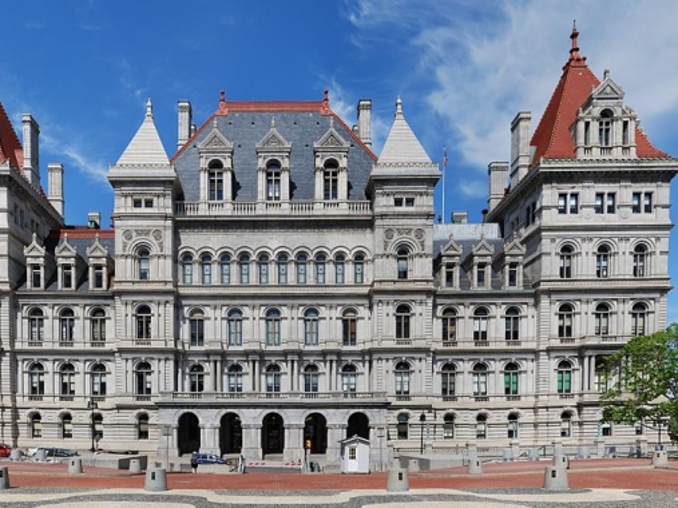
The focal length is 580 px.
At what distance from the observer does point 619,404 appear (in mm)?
47975

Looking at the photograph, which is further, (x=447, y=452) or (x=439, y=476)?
(x=447, y=452)

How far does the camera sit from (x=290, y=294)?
164 ft

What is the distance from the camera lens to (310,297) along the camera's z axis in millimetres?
50049

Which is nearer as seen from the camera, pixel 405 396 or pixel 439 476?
pixel 439 476

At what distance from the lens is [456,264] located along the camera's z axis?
5296 cm

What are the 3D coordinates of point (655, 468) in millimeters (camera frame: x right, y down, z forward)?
(17282, 11798, 34127)

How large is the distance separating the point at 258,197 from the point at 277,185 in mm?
2101

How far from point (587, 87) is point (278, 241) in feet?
106

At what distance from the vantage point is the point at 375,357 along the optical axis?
162ft

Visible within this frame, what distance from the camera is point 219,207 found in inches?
1960

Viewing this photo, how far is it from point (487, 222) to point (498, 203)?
10.8 ft

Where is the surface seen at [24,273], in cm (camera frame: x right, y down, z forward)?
(-2822, 174, 4994)

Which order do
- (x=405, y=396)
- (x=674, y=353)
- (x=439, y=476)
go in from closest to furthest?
(x=439, y=476)
(x=674, y=353)
(x=405, y=396)

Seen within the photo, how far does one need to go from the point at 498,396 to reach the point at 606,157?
72.3 ft

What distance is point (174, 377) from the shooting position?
4800cm

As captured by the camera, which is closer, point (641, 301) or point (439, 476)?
point (439, 476)

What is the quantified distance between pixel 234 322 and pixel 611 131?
35618mm

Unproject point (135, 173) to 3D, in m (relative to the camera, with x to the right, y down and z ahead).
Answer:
(-17.08, -6.81, 47.66)

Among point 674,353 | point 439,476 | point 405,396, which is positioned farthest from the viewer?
point 405,396

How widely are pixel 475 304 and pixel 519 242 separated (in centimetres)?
708

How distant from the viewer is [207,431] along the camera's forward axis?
44.9m

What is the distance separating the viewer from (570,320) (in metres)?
51.8
